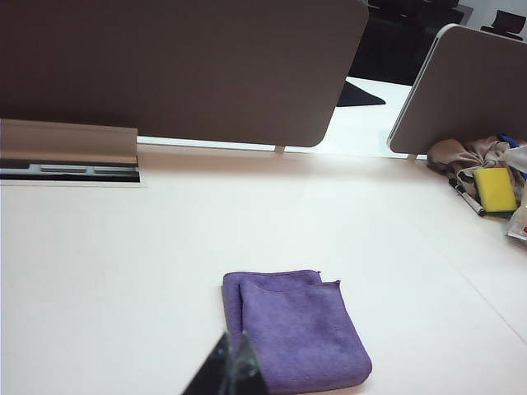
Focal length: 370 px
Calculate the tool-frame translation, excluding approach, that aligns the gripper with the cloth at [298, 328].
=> You'd move 4.1 cm right and 28.2 cm down.
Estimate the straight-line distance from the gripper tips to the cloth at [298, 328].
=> I estimate 38.5 cm.
